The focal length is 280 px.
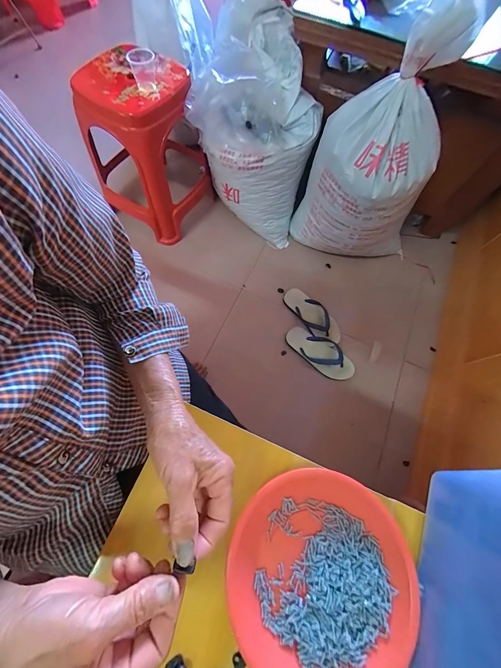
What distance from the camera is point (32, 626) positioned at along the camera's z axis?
19.0 centimetres

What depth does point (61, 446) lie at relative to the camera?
258mm

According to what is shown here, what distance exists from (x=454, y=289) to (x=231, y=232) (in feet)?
2.73

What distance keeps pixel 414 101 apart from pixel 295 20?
1.226 feet

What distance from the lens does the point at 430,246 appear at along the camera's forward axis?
1089 mm

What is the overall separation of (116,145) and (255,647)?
3.244ft

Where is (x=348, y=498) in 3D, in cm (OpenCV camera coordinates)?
(11.2, 18.9, 34.1)

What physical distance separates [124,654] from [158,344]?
24.6cm

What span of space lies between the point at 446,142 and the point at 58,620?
1.28 meters

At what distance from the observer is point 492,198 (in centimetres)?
95.3

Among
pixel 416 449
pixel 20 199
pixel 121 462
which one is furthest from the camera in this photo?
pixel 416 449

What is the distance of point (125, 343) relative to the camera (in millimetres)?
321

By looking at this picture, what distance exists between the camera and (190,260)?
1.02 m

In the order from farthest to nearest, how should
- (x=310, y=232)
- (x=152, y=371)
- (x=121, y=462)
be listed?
(x=310, y=232) → (x=121, y=462) → (x=152, y=371)

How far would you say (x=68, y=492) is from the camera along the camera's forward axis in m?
0.29

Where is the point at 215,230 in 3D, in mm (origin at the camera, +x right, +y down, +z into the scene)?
(-137, -404, 1041)

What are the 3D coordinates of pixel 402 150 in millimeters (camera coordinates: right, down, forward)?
(359, -440, 655)

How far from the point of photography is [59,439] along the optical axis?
0.833 feet

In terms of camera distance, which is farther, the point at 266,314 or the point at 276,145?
the point at 266,314

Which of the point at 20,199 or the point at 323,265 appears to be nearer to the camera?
the point at 20,199

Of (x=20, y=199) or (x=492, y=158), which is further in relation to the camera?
(x=492, y=158)

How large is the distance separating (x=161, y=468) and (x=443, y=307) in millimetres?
1121

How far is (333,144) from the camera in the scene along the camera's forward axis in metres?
0.73
